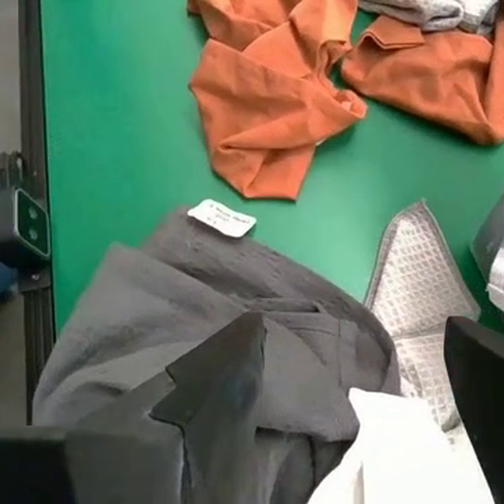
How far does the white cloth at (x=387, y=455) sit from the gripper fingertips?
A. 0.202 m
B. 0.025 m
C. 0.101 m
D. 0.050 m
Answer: A.
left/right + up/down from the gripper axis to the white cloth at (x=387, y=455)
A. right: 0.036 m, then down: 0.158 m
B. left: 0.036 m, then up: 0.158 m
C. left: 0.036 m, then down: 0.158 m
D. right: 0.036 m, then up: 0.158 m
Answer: A.
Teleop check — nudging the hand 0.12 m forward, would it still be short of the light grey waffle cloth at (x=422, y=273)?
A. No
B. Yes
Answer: B.
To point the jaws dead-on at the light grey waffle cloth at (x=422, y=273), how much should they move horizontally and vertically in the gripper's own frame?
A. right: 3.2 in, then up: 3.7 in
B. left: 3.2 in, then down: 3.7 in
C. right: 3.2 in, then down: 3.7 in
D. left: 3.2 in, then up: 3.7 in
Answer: C.
